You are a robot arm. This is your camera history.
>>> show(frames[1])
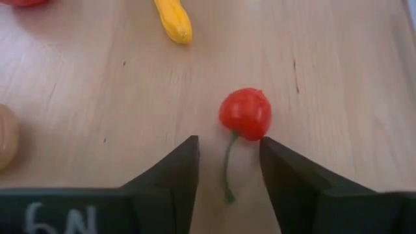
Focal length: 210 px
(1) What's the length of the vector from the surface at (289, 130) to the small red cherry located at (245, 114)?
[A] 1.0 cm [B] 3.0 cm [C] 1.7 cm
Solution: B
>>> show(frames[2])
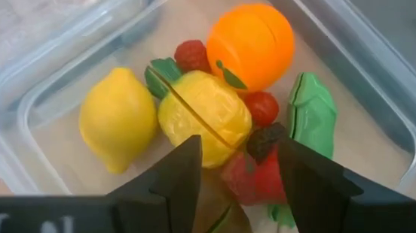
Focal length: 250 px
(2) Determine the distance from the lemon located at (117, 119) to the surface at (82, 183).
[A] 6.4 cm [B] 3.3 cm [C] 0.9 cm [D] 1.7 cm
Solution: A
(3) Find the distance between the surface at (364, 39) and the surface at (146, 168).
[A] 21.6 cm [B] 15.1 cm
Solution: B
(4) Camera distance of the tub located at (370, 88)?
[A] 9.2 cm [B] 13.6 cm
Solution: B
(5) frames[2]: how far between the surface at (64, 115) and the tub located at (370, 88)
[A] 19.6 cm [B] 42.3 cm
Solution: A
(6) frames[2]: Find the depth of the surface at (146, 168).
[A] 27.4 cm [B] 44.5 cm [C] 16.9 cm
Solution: C
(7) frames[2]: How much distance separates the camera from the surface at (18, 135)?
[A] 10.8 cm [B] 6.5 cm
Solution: A
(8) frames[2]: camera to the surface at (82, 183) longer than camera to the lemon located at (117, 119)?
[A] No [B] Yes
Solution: B
